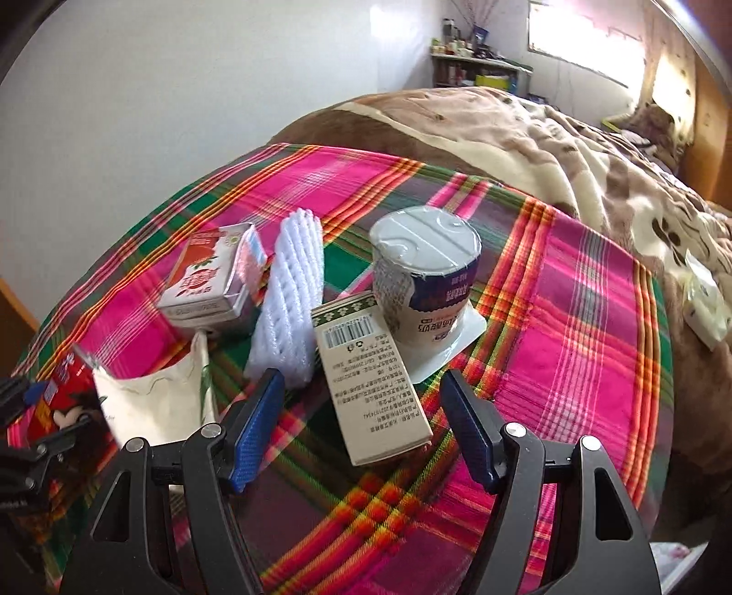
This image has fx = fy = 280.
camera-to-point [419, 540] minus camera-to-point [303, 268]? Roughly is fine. Close to -0.06 m.
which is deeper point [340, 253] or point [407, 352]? Probably point [340, 253].
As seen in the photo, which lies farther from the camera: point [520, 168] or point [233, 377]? Point [520, 168] is the more distant one.
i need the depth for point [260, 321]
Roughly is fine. Somewhere near 0.13 m.
